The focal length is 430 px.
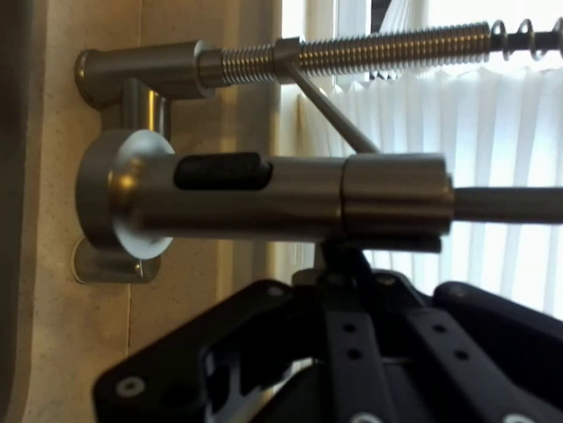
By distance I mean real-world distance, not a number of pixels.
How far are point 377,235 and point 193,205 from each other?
0.209ft

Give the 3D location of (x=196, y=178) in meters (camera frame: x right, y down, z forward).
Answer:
(-0.030, -0.012, 0.151)

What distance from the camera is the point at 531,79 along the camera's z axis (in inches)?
16.72

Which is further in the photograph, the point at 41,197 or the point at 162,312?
the point at 162,312

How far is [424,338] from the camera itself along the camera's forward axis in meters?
0.096

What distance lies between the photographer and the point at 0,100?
34.5 cm

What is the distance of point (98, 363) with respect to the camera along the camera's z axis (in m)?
0.410

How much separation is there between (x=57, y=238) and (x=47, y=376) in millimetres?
116

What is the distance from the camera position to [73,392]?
0.379 m

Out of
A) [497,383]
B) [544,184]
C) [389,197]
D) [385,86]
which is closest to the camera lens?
[497,383]

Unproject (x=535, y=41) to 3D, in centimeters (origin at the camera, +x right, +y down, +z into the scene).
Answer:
(16.5, -11.1, 29.3)

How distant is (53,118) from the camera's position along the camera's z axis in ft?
1.144

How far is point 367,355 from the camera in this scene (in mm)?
89

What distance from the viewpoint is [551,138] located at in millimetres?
417

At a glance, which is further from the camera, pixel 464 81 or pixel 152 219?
pixel 464 81

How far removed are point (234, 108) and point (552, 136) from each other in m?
0.301

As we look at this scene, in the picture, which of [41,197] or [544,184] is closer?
[41,197]

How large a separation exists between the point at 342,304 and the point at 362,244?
1.48 inches

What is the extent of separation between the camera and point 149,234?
0.159 m

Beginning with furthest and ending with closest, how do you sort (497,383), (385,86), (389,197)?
(385,86), (389,197), (497,383)

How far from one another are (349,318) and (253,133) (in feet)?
1.137

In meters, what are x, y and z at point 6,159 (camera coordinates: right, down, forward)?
(-0.227, -0.043, 0.342)

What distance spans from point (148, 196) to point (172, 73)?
23.6 centimetres
